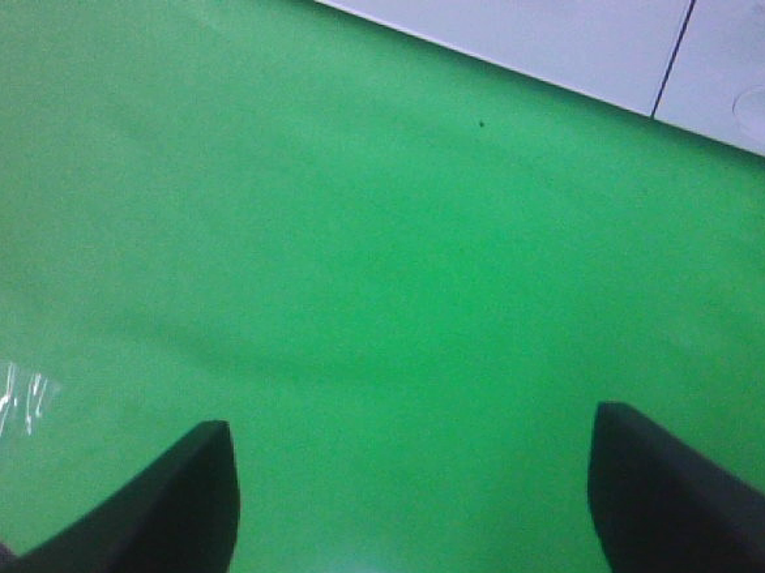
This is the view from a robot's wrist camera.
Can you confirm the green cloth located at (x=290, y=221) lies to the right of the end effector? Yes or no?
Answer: No.
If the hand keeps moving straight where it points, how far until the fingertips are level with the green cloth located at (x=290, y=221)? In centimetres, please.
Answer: Approximately 20.1cm.
